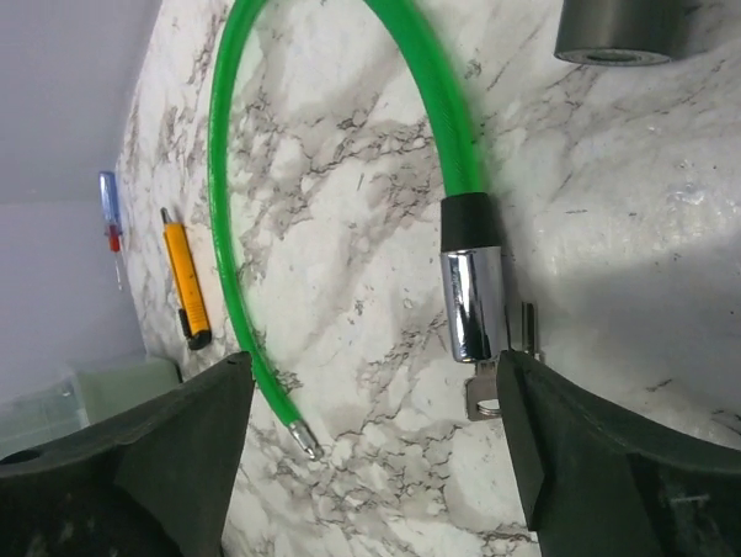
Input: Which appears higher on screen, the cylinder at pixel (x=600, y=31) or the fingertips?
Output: the cylinder at pixel (x=600, y=31)
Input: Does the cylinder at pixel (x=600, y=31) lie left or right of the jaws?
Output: right
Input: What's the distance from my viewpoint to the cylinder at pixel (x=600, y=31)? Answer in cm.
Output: 11.1 cm
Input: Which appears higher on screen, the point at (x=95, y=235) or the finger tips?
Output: the point at (x=95, y=235)
